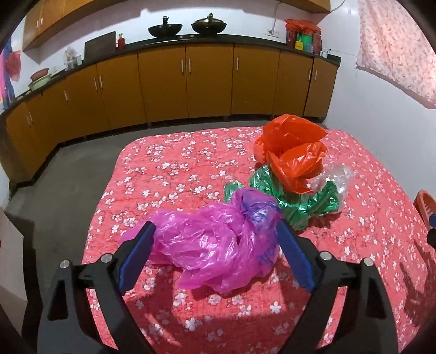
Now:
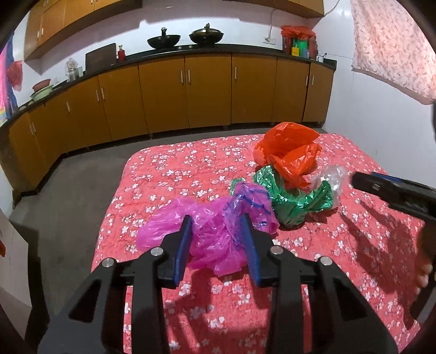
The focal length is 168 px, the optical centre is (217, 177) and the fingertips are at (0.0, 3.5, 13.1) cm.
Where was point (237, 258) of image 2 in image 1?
[247, 271]
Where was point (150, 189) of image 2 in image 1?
[143, 183]
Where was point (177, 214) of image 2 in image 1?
[171, 217]
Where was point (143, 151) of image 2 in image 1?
[138, 141]
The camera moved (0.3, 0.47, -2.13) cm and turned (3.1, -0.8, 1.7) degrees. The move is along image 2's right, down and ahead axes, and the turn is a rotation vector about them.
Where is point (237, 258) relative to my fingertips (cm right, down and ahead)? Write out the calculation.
Match in image 1: (247, 271)
Lens distortion: too large to triangulate
Depth by eye ≈ 10.9 cm
Right of the camera ≈ 1.4 cm
Down from the camera ≈ 5.7 cm
Offset = (right, down, depth) − fingertips = (1.4, 5.7, 10.9) − (0.0, 3.5, 13.1) = (1.4, 2.2, -2.2) cm
Between the fingers? maybe
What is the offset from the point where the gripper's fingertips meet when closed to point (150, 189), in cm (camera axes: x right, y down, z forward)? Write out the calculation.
Match in image 1: (143, 183)
Lens distortion: small
Without the rotation = (143, 183) rotated by (-3.1, 0.8, -1.7) degrees = (146, 194)
Shift in y = 194 − 189 = 5 px, too small to triangulate
Depth by eye ≈ 22.5 cm
Right of the camera ≈ -9.6 cm
Down from the camera ≈ 1.7 cm
Offset = (right, down, depth) − fingertips = (-9.6, 1.7, 22.5) − (0.0, 3.5, 13.1) = (-9.6, -1.8, 9.4) cm
Between the fingers? no
